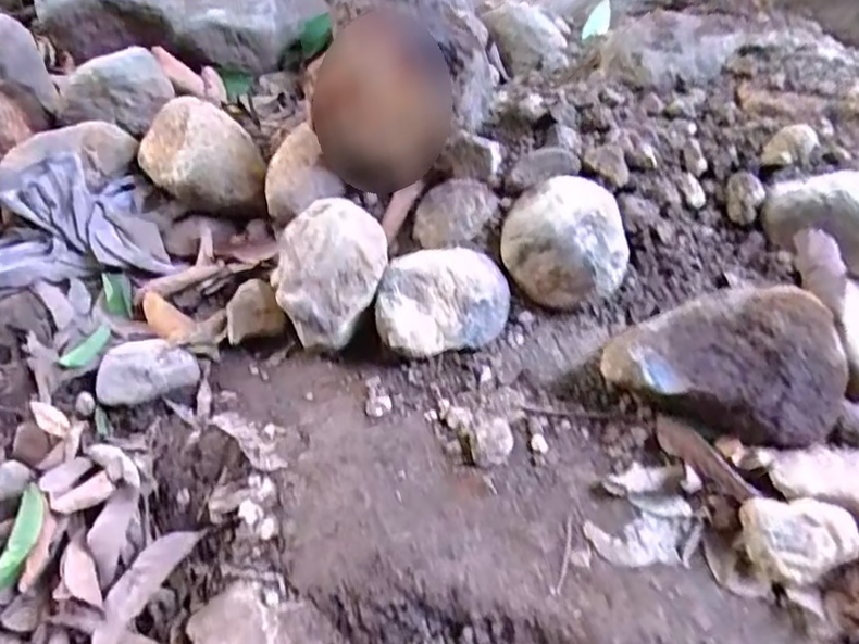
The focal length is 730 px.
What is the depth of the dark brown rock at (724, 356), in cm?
56.3
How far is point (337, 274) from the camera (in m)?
0.616
